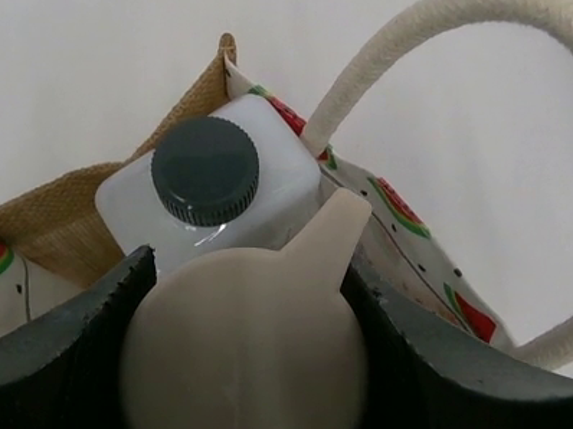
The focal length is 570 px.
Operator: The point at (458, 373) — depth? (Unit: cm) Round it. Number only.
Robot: 8
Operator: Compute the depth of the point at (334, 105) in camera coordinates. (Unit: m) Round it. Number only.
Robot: 0.18
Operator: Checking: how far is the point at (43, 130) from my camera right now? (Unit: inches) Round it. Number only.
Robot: 15
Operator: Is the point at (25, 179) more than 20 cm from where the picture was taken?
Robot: Yep
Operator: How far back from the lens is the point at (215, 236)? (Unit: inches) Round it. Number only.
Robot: 7
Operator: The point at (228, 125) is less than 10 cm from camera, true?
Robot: Nope
